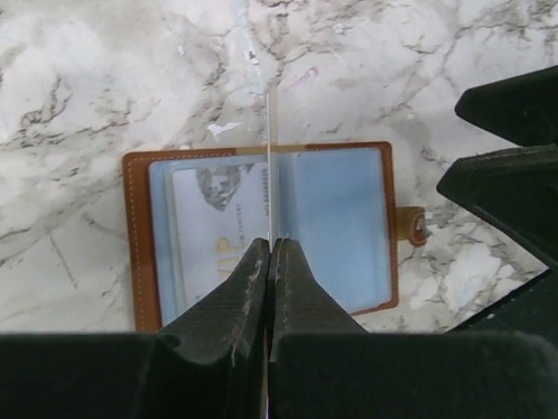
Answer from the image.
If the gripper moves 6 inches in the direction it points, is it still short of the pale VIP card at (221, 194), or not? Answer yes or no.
No

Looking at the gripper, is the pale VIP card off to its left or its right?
Left

